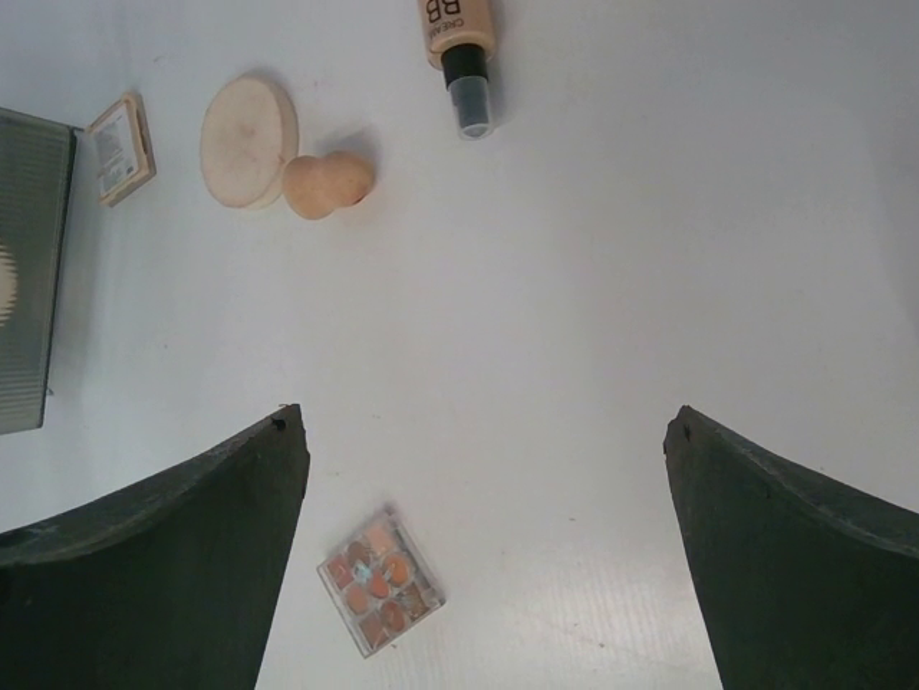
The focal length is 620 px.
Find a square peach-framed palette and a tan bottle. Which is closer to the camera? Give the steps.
Square peach-framed palette: pixel (384, 592), depth ≈ 37.8 cm
Tan bottle: pixel (451, 42), depth ≈ 31.1 cm
Comparison: 31.1 < 37.8
Answer: tan bottle
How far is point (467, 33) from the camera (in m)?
0.31
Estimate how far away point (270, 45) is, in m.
0.42
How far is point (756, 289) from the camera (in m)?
0.27
